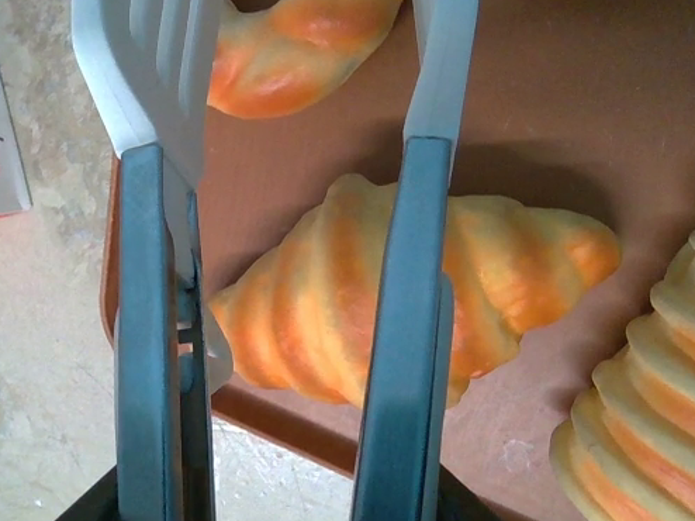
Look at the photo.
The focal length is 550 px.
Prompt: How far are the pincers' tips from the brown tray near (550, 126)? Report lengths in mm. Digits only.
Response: 142

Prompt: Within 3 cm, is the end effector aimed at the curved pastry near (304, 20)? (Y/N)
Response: N

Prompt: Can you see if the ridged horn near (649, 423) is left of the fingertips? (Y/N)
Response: N

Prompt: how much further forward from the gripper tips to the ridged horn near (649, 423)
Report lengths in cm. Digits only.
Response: 4.4

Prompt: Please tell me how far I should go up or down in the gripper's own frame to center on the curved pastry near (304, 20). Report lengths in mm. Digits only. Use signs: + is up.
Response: 68

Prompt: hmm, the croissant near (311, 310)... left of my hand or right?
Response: right

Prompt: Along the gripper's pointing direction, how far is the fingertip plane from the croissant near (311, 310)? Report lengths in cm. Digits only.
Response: 7.6

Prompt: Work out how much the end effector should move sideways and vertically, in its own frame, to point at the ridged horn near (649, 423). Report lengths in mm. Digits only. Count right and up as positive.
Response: [99, -25]

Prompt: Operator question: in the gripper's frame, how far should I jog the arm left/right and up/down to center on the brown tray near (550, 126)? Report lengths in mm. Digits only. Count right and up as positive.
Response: [85, 40]

